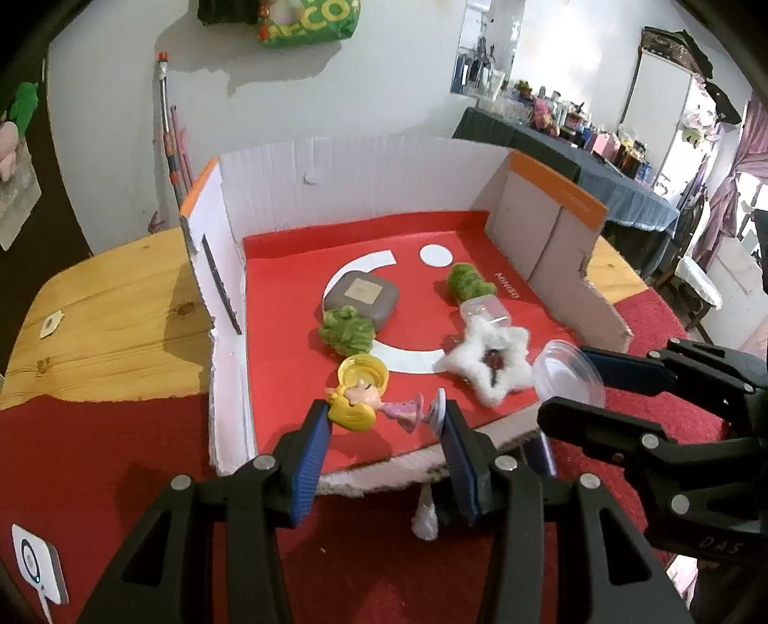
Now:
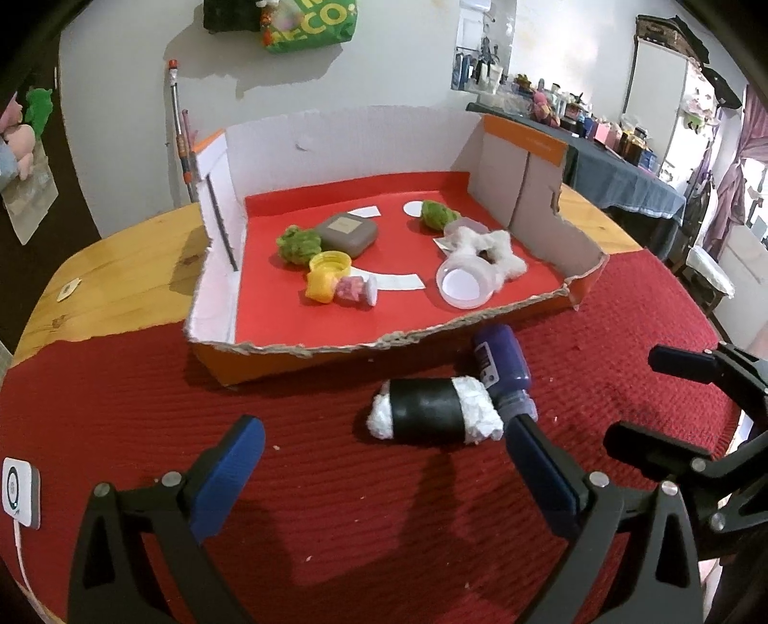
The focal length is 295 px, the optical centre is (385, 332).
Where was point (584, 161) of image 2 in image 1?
[585, 177]
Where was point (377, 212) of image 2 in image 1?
[392, 260]
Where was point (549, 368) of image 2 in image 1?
[565, 449]
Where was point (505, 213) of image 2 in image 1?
[525, 263]
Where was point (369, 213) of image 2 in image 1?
[384, 260]
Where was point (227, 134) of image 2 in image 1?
[222, 164]
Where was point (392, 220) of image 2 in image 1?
[409, 270]
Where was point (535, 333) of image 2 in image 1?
hidden
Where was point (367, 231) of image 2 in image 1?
[389, 298]
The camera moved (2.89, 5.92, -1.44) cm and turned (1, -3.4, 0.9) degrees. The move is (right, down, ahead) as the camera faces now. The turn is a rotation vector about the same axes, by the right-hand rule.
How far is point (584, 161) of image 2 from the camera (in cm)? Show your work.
Match in image 1: (585, 177)
Lens distortion: too large to triangulate
Depth by eye ≈ 62.1 cm
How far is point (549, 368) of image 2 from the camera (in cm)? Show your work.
Match in image 1: (565, 449)
Lens distortion: too large to triangulate
Depth by eye ≈ 17.2 cm
